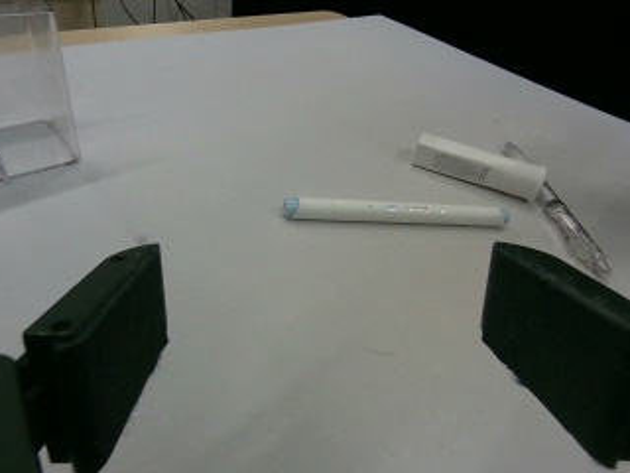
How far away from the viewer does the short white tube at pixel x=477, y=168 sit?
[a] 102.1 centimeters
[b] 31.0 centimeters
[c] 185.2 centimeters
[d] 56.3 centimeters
b
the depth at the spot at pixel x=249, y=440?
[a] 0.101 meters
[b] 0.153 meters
b
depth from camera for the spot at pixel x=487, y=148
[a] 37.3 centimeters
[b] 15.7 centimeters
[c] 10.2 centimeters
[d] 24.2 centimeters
a
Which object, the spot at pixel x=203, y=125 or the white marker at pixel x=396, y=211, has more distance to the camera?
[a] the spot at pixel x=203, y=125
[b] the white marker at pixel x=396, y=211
a
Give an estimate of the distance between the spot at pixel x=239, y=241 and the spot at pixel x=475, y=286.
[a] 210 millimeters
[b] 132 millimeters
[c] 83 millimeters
b
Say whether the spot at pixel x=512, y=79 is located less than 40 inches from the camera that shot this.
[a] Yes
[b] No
a
